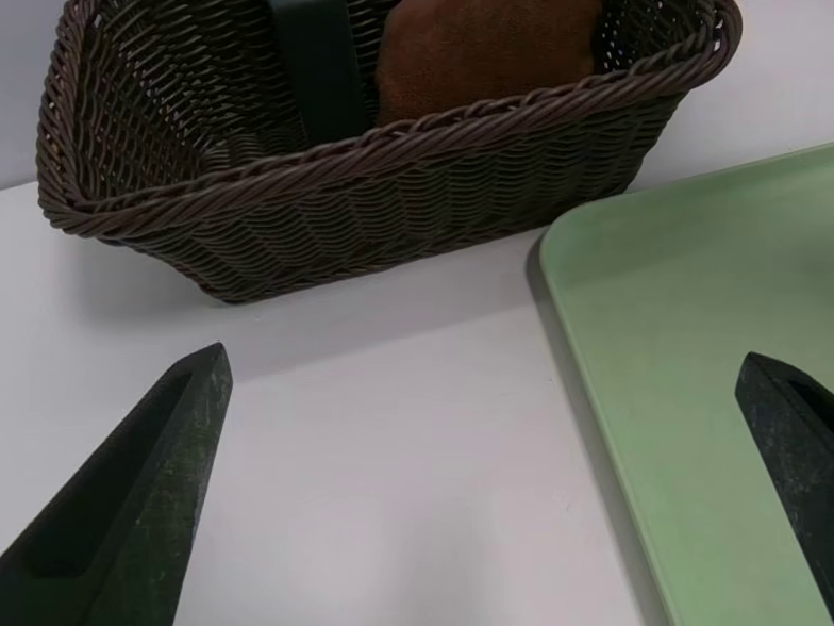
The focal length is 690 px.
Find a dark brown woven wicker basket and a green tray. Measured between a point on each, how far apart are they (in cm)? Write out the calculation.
Dark brown woven wicker basket: at (259, 225), depth ≈ 29.8 cm
Green tray: at (788, 257), depth ≈ 32.3 cm
Gap across the image ≈ 24.5 cm
Depth gap = 32.3 - 29.8 = 2.5 cm
Total distance = sqrt(gap across the image^2 + depth gap^2) = sqrt(24.5^2 + 2.5^2) = 24.6 cm
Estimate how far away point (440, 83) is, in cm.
34.4
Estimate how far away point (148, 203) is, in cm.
26.7
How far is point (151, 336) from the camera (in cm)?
36.6
